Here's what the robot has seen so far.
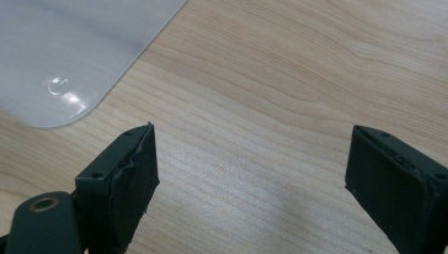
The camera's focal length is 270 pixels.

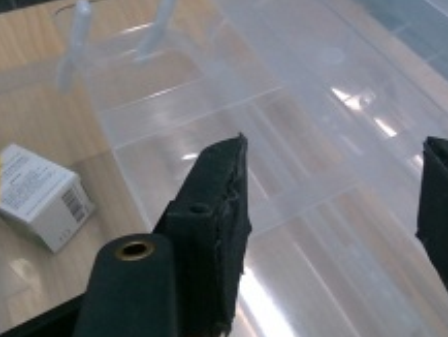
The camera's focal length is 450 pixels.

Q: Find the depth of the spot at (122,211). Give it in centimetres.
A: 36.5 cm.
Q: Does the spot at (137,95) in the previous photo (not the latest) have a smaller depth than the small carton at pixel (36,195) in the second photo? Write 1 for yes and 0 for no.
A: 1
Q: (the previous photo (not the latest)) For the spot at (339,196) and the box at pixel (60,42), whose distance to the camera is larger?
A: The box at pixel (60,42).
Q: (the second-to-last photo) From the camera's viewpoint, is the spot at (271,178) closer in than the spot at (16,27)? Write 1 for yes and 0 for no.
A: 1
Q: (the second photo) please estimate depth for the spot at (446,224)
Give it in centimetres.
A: 8.4 cm.
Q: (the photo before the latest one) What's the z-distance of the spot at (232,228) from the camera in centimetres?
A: 12.8 cm.
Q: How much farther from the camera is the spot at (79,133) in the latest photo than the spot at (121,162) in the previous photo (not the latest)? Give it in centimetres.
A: 34.8 cm.
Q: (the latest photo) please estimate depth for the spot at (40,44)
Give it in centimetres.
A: 50.0 cm.
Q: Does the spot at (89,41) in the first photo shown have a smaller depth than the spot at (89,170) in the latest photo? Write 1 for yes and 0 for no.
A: 1
